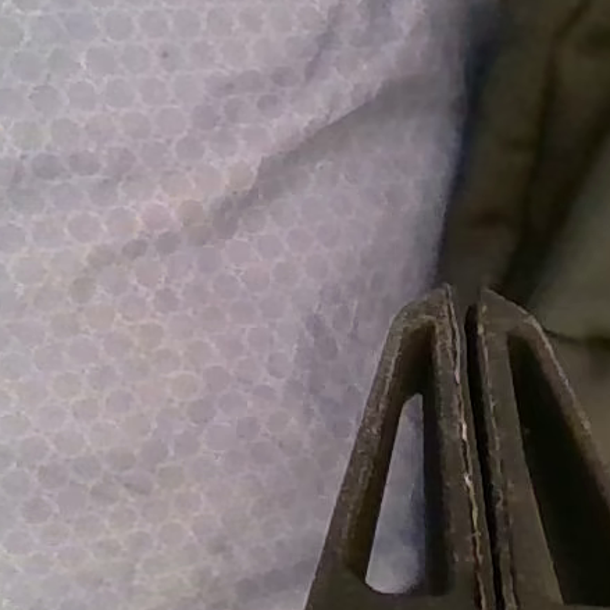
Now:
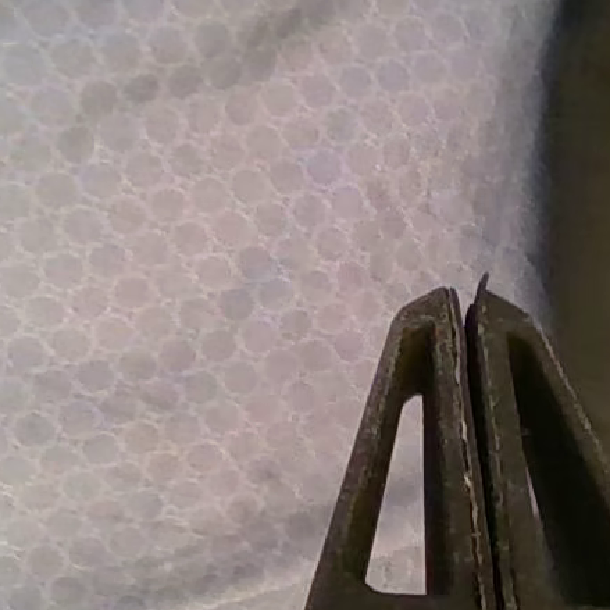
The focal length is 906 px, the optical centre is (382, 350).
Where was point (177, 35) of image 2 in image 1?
[163, 209]
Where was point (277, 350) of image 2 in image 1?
[232, 448]
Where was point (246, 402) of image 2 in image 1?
[207, 489]
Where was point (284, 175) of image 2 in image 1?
[241, 312]
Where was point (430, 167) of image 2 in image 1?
[356, 305]
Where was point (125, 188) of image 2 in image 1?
[118, 322]
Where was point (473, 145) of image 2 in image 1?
[390, 287]
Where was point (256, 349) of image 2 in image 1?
[216, 447]
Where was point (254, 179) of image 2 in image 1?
[218, 315]
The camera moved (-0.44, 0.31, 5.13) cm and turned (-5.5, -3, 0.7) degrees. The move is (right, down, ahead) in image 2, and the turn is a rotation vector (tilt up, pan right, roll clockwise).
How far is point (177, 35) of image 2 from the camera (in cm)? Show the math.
Same point in image 1: (163, 209)
Lens distortion: small
Corrected for the turn = (163, 209) rotated by (5.5, 3, -0.7) degrees = (207, 123)
Parallax in y = 123 - 35 = 88 px
Pixels from centre = 123 - 350 = -227 px
Depth = (focal length * move down - pixels from centre * move ahead) / parallax = (906 * 0.31 - (-227) * 5.13) / 88 = (280.86 - (-1164.51)) / 88 = 1445.37 / 88 = 16.4 cm
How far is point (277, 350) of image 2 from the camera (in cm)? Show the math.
Same point in image 1: (232, 448)
Lens distortion: small
Corrected for the turn = (232, 448) rotated by (5.5, 3, -0.7) degrees = (282, 362)
Parallax in y = 362 - 350 = 12 px
Pixels from centre = 362 - 350 = 12 px
Depth = (focal length * move down - pixels from centre * move ahead) / parallax = (906 * 0.31 - 12 * 5.13) / 12 = (280.86 - 61.56) / 12 = 219.3 / 12 = 18.3 cm
